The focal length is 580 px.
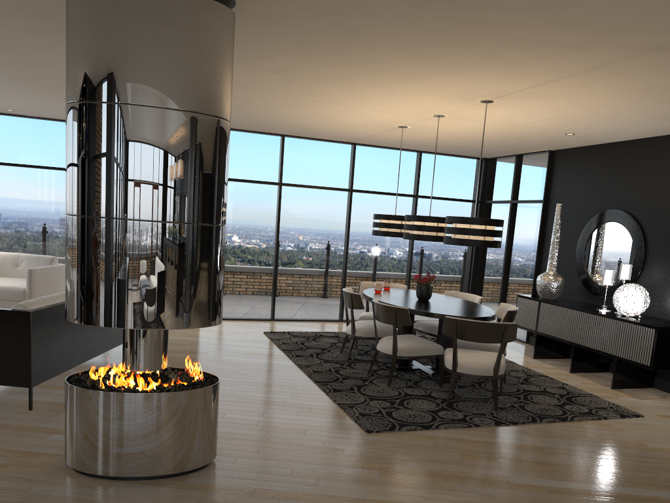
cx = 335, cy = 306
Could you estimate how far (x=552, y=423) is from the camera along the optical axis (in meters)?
4.88

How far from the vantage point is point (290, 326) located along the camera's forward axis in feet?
27.5

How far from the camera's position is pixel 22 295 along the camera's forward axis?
6843 millimetres

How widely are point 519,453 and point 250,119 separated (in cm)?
517

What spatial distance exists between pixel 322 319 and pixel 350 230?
1.44 meters

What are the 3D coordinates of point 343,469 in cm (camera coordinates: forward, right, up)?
(367, 5, -104)

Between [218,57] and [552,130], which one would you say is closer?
[218,57]

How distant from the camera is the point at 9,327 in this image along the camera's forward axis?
13.9ft

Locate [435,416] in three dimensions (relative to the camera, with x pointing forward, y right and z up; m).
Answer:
(4.79, 0.83, -0.91)

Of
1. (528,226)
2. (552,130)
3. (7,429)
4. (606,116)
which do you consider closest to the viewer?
(7,429)

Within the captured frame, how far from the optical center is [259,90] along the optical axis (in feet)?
18.2

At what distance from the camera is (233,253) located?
27.7ft

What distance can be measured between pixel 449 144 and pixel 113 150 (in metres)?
6.00

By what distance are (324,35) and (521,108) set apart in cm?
253

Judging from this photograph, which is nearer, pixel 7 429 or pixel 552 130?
pixel 7 429

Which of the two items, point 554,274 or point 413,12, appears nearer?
point 413,12

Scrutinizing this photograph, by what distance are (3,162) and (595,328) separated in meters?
8.23

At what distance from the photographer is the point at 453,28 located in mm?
3437

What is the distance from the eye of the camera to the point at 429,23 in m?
3.39

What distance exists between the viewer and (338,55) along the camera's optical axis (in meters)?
4.18

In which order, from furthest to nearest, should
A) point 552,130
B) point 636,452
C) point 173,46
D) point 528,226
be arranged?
point 528,226, point 552,130, point 636,452, point 173,46

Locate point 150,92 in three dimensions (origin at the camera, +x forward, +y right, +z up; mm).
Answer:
(2998, -959, 1111)

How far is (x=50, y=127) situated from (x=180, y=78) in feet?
21.5
